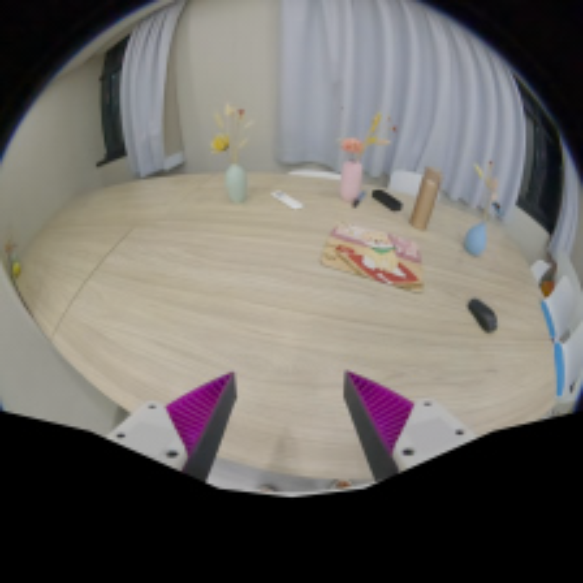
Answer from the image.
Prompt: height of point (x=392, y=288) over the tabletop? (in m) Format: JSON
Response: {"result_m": 0.000}

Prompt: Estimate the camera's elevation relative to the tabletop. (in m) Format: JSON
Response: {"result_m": 0.347}

